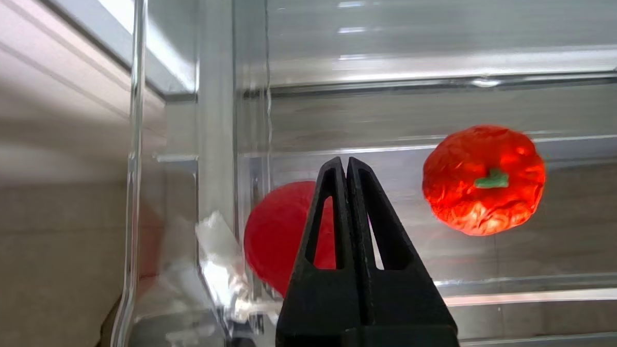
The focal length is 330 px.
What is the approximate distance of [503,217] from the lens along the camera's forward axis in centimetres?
19.6

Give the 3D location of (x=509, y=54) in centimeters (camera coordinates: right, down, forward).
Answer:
(19.1, -11.3, 30.9)

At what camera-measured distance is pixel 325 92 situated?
0.35 metres

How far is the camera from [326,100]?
1.142 feet

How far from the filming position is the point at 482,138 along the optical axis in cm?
20.5

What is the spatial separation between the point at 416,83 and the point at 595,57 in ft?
0.53

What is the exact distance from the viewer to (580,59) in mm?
306

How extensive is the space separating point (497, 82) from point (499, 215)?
0.20 meters

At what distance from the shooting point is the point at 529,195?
0.641 feet

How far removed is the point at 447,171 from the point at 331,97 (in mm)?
173

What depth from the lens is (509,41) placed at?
0.987 ft

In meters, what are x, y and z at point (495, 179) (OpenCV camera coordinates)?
(0.112, 0.003, 0.196)

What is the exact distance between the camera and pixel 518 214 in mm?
197

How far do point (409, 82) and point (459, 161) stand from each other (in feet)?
0.53
